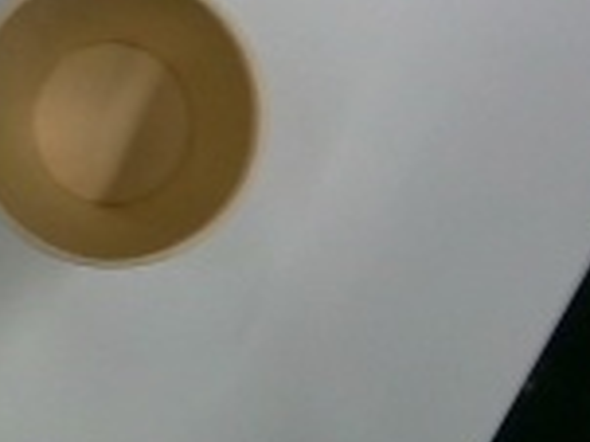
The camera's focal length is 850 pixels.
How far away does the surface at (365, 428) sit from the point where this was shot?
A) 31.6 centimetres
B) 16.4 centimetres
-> A)
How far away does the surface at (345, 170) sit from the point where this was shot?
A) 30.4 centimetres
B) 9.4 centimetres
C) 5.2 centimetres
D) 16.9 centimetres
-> A)
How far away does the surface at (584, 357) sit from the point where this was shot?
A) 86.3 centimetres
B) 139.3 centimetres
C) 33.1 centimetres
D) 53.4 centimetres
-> C)
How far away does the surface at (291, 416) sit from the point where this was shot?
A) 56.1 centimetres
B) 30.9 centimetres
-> B)
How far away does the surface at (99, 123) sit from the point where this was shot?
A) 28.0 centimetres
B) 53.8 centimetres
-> A)
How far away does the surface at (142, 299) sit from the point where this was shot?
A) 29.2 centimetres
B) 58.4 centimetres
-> A)
